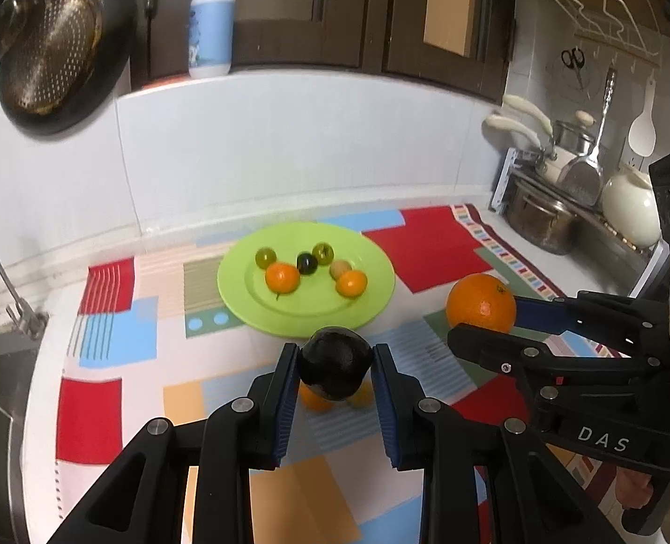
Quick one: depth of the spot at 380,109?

around 38.9 cm

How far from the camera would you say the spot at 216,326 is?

around 29.3 cm

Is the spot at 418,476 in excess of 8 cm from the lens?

yes

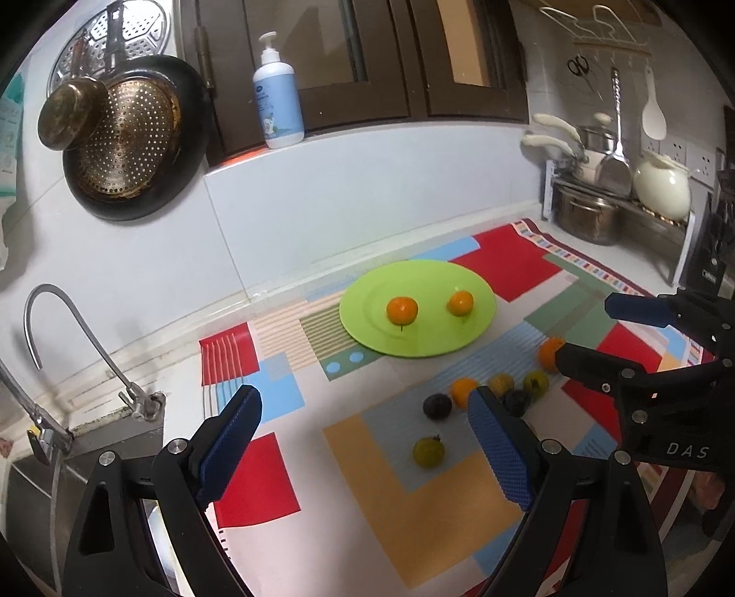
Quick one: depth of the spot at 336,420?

around 27.6 cm

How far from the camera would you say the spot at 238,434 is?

around 8.4 cm

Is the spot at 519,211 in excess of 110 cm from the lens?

no

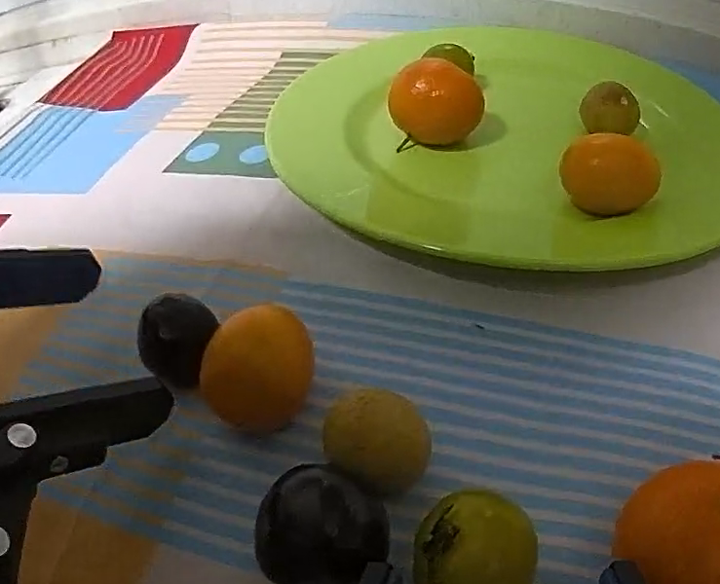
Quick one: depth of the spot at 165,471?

around 15.7 cm

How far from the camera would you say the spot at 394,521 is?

around 14.0 cm

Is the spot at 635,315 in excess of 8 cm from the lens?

yes

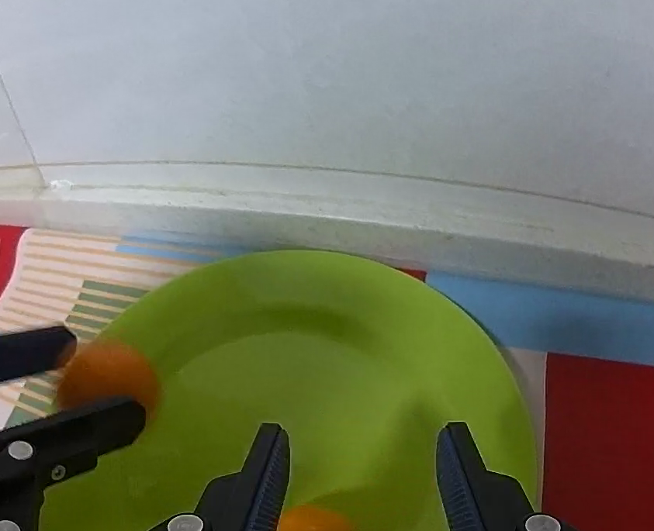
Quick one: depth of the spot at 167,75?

around 22.1 cm

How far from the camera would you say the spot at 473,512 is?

around 7.6 cm

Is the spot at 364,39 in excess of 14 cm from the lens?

yes

